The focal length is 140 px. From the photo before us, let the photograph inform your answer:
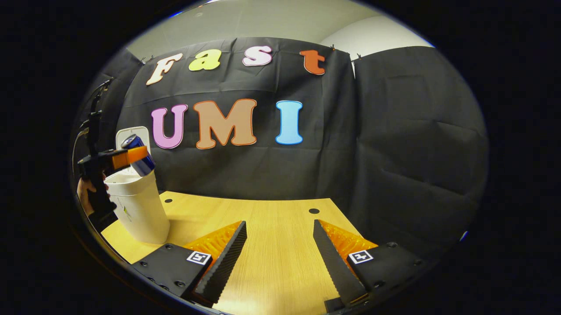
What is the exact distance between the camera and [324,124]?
813 mm

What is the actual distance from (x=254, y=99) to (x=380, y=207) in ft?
3.44

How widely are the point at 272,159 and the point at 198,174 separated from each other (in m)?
0.48

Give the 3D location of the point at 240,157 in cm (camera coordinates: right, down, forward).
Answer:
(-20.2, -9.4, 82.8)

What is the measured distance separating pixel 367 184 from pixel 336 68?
93.6 cm

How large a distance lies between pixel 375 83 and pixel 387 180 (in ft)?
2.34

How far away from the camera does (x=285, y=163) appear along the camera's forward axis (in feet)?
2.83

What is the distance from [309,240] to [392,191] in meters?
0.58

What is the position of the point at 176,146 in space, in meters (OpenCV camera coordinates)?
(-0.637, -0.179, 0.759)

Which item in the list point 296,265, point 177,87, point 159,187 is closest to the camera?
point 296,265

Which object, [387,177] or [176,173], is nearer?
[387,177]

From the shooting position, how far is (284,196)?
92.2 centimetres

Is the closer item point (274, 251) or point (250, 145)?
point (274, 251)

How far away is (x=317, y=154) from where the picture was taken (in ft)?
2.83

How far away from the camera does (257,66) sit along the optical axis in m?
0.68

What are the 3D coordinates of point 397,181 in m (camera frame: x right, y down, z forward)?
(0.671, 0.063, 0.584)

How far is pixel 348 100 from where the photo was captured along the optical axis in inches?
30.65

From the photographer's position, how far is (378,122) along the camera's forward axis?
26.40 inches

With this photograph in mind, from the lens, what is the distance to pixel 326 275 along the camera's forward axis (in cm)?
28.7

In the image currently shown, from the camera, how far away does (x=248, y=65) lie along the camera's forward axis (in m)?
0.68

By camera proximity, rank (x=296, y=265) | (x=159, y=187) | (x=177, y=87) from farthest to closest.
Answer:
(x=159, y=187) → (x=177, y=87) → (x=296, y=265)

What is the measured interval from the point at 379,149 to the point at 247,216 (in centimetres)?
85.4

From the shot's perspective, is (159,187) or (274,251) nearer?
(274,251)
